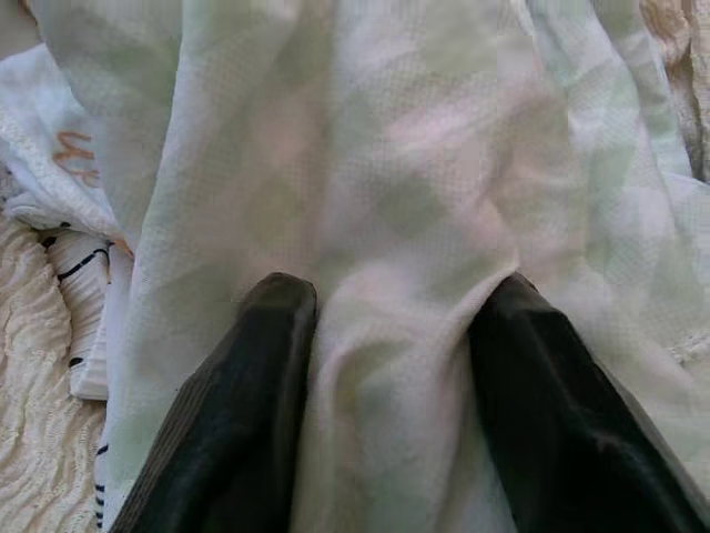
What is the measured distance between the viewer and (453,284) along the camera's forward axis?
3.25 inches

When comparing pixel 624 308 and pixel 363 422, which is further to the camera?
pixel 624 308

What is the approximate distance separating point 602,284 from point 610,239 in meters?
0.016

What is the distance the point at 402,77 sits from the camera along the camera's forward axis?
0.086 metres

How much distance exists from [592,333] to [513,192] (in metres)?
0.034

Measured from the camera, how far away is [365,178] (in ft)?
0.290

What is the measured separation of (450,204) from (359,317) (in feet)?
0.087

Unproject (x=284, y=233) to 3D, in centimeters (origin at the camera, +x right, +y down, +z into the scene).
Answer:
(-1.6, -0.6, 9.6)

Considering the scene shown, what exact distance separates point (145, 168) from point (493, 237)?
2.83 inches

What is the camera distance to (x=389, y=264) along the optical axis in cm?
9.0

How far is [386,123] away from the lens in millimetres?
87

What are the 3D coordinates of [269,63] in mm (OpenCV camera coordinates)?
(-17, -37, 84)

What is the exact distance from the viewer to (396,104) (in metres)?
0.087

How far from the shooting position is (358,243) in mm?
95

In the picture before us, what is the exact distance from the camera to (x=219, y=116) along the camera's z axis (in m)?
0.081

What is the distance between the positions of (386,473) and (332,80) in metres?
0.073

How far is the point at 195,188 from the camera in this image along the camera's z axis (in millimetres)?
83

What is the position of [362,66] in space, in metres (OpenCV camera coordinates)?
(0.001, -0.038, 0.088)
